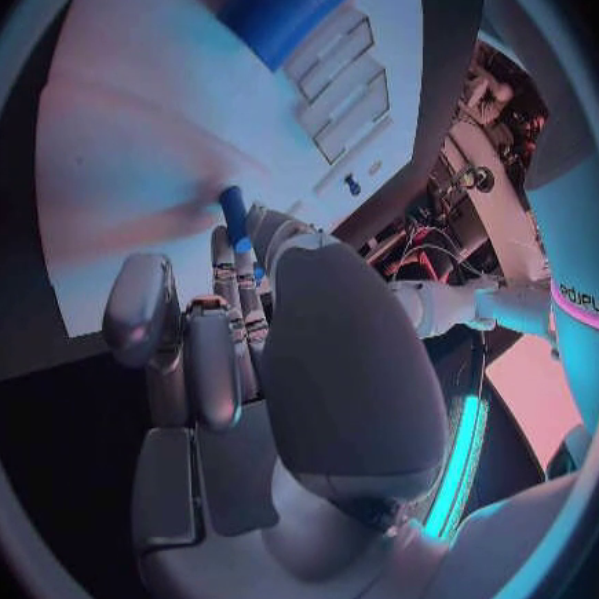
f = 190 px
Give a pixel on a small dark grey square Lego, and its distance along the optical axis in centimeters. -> not in the image
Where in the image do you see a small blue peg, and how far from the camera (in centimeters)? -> (233,215), 11.9 cm
